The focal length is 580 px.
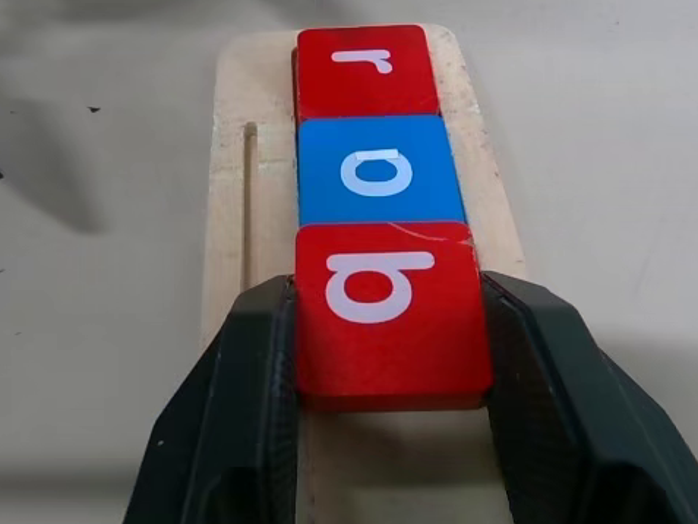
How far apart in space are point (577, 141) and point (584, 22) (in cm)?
4.5

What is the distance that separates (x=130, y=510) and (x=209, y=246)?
0.208 ft

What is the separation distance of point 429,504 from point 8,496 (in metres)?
0.068

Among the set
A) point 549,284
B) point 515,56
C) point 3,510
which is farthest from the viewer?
point 515,56

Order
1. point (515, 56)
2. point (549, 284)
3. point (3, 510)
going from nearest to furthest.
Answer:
point (3, 510)
point (549, 284)
point (515, 56)

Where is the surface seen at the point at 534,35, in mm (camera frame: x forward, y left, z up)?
(152, -49, 60)

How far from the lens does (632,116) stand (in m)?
0.137

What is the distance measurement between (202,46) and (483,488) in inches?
4.93

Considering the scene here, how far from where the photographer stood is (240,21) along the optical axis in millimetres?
156

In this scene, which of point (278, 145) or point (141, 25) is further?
point (141, 25)

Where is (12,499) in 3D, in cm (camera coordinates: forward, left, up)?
(9.3, 5.4, -3.9)

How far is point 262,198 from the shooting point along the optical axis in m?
0.118

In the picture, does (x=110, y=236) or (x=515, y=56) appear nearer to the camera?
(x=110, y=236)

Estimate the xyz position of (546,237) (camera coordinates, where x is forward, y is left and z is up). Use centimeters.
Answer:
(11.9, -4.0, 0.5)

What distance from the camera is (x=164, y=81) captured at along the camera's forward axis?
144 mm

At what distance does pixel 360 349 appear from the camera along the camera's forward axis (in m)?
0.087

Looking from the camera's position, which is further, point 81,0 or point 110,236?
point 81,0

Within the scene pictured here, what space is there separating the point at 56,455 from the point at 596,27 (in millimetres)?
161

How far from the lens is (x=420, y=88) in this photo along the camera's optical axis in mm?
127

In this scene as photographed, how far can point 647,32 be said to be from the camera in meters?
0.153

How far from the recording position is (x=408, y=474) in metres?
0.092

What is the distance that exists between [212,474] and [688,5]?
0.174 meters

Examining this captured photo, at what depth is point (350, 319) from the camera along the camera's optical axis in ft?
0.296
